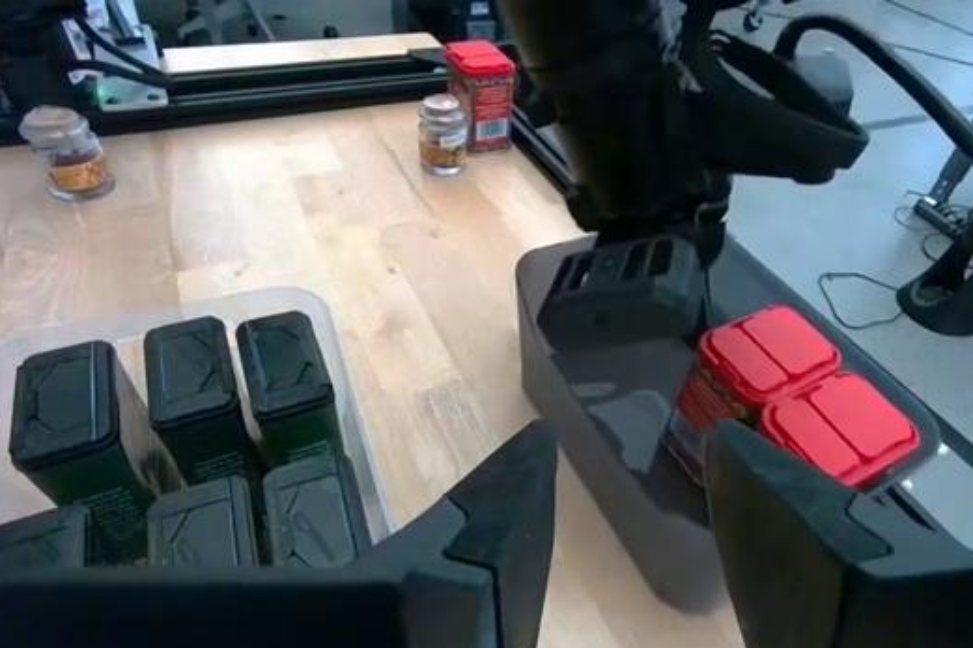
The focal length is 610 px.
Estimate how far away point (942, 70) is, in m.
3.522
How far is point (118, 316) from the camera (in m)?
0.370
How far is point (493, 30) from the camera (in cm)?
214.6
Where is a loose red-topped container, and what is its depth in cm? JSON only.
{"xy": [477, 90], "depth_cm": 52.0}
